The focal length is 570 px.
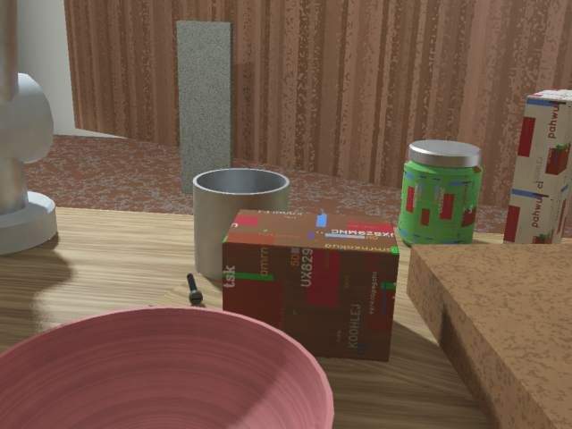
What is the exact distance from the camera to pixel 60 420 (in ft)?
1.02

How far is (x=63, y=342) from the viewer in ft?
1.07

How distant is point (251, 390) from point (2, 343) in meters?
0.20

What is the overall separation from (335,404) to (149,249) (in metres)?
0.29

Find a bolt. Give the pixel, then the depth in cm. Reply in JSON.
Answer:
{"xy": [194, 294], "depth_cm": 46.7}

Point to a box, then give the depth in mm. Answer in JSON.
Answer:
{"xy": [542, 171], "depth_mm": 534}

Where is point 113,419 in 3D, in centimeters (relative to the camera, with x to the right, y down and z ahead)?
(-9.8, 11.7, 32.5)

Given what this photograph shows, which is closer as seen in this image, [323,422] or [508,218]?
[323,422]

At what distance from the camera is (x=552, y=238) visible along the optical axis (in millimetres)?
578

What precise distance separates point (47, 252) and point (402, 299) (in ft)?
1.14

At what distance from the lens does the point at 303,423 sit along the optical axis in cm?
29.0

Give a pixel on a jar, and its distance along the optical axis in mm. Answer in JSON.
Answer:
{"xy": [440, 193], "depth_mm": 570}

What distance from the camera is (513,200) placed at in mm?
557

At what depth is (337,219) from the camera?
43.3 cm

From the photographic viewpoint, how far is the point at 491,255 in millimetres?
469

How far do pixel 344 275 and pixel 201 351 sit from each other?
0.10 m

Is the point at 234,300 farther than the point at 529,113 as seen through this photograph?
No

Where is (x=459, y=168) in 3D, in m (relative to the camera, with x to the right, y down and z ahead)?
(0.172, -0.046, 0.565)

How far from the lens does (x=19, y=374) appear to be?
0.999 feet

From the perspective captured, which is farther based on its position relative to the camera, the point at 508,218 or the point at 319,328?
the point at 508,218
